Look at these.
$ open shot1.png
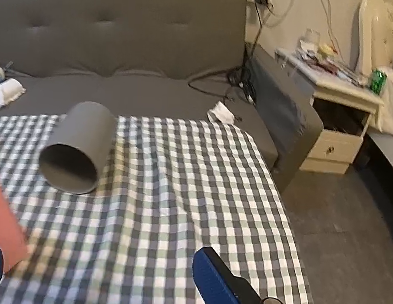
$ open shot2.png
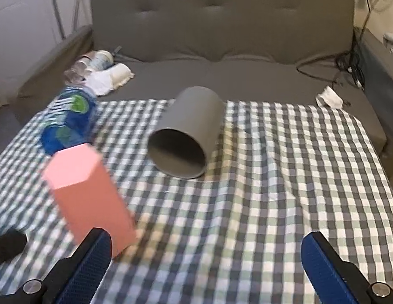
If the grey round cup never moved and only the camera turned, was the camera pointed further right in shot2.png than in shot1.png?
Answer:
no
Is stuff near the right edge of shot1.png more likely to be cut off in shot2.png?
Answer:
yes
